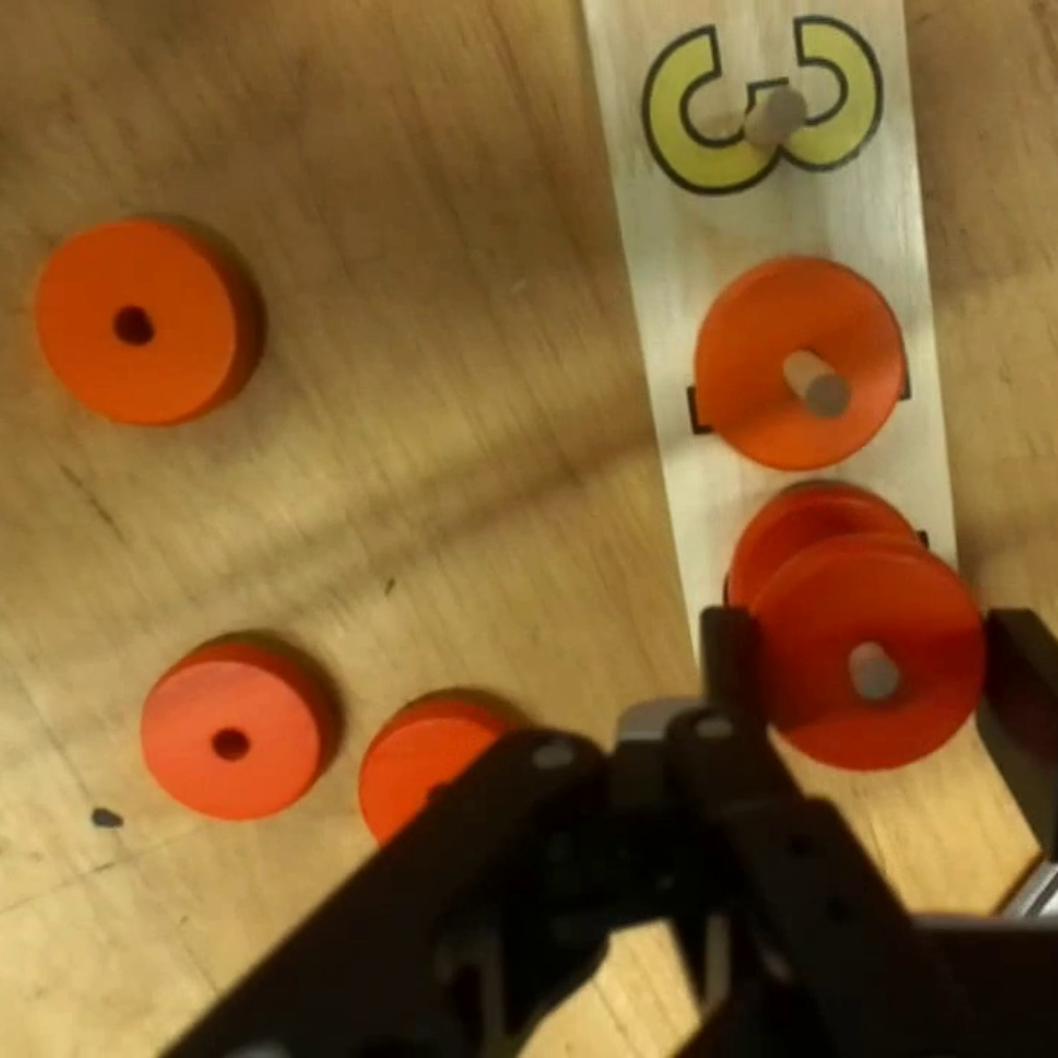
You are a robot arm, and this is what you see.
Input: To start with the rightmost of the two items in the image, which should the arm pick up, the orange disc at pixel x=149, y=318 or the red-orange disc at pixel x=801, y=306?
Output: the red-orange disc
Input: From the camera's perspective, is 'to the left of the orange disc at pixel x=149, y=318' a wrong description of where the red-orange disc at pixel x=801, y=306 is?
Output: yes
